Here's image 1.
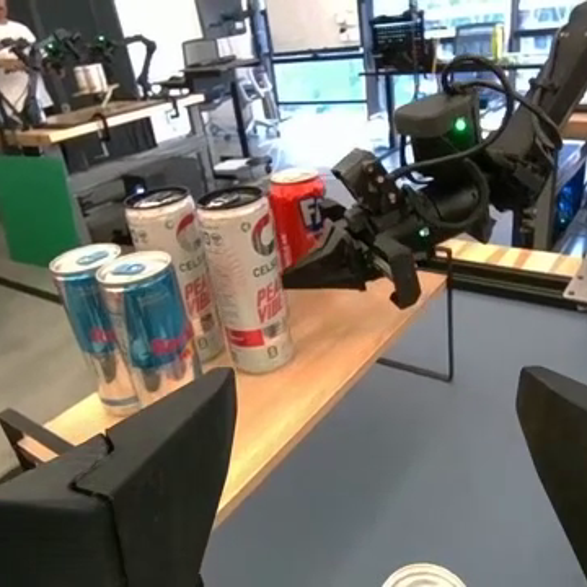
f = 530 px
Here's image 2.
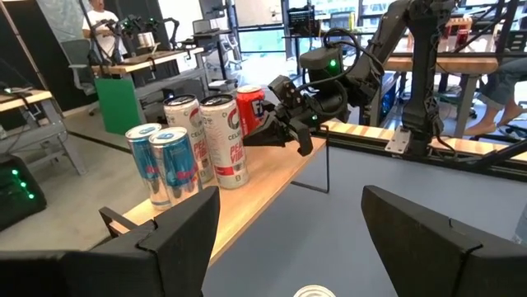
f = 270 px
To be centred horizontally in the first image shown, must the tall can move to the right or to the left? Right.
